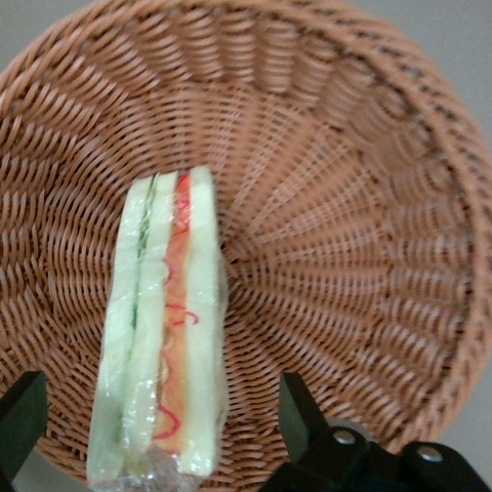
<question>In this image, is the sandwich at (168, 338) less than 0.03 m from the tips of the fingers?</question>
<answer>yes</answer>
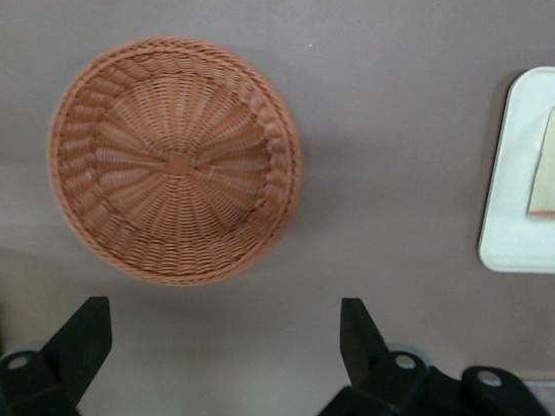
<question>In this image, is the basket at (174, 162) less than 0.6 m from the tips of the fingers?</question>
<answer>yes</answer>
